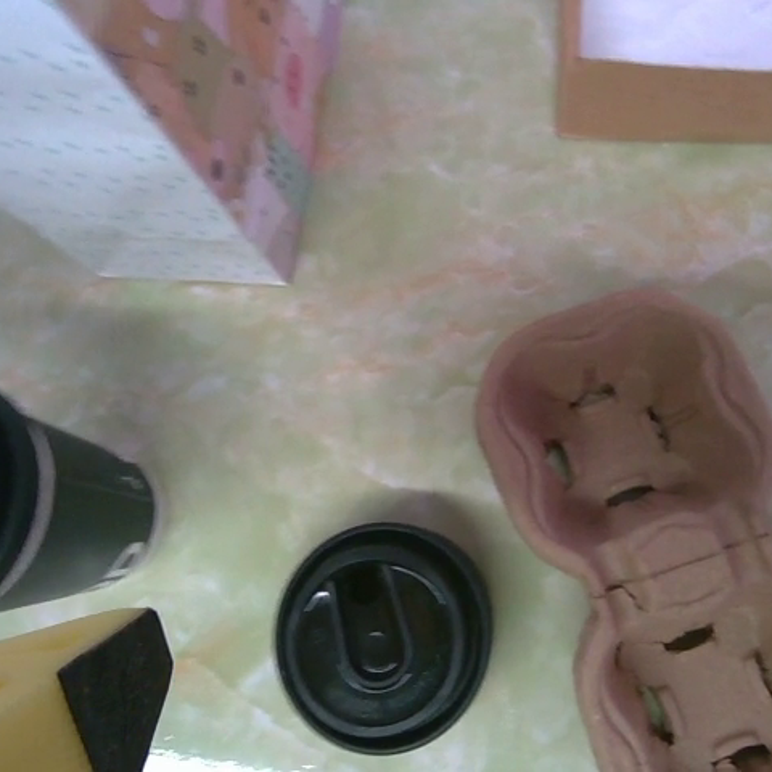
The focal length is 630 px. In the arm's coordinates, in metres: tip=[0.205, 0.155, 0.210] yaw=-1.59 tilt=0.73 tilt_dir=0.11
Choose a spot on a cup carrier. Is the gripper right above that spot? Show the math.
Cup carrier: pixel (652, 467)
Where the gripper would land: (525, 590)
Gap right in the picture ≈ 0.059 m
Gap up in the picture ≈ 0.052 m
Picture right, in the arm's axes = (cos(yaw), sin(yaw)) = (cos(-1.59), sin(-1.59)) = (-0.019, -1.000)
Picture up, in the arm's axes = (-sin(yaw), cos(yaw)) = (1.000, -0.019)
Move = gap right · picture right + gap up · picture up = 0.059 · (-0.019, -1.000) + 0.052 · (1.000, -0.019) = (0.051, -0.060) m
Target = tip + move = (0.205, 0.155) + (0.051, -0.060) = (0.256, 0.095) m
Length of the move = √(0.051² + (-0.060)²) = 0.079 m
Lined up (within 0.02 m)? 0.079 ≥ 0.02, so no
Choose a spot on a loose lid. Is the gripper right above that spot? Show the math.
Loose lid: pixel (381, 636)
Where the gripper would land: (525, 590)
Gap right in the picture ≈ -0.055 m
Gap up in the picture ≈ -0.014 m
Picture right, in the arm's axes = (cos(yaw), sin(yaw)) = (cos(-1.59), sin(-1.59)) = (-0.019, -1.000)
Picture up, in the arm's axes = (-sin(yaw), cos(yaw)) = (1.000, -0.019)
Move = gap right · picture right + gap up · picture up = -0.055 · (-0.019, -1.000) + (-0.014) · (1.000, -0.019) = (-0.013, 0.055) m
Target = tip + move = (0.205, 0.155) + (-0.013, 0.055) = (0.192, 0.210) m
Length of the move = √((-0.013)² + 0.055²) = 0.057 m
Lined up (within 0.02 m)? 0.057 ≥ 0.02, so no
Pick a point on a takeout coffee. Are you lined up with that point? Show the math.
Takeout coffee: pixel (24, 499)
Where the gripper would land: (525, 590)
Gap right in the picture ≈ -0.159 m
Gap up in the picture ≈ 0.034 m
Picture right, in the arm's axes = (cos(yaw), sin(yaw)) = (cos(-1.59), sin(-1.59)) = (-0.019, -1.000)
Picture up, in the arm's axes = (-sin(yaw), cos(yaw)) = (1.000, -0.019)
Move = gap right · picture right + gap up · picture up = -0.159 · (-0.019, -1.000) + 0.034 · (1.000, -0.019) = (0.037, 0.158) m
Target = tip + move = (0.205, 0.155) + (0.037, 0.158) = (0.242, 0.313) m
Length of the move = √(0.037² + 0.158²) = 0.162 m
Lined up (within 0.02 m)? 0.162 ≥ 0.02, so no
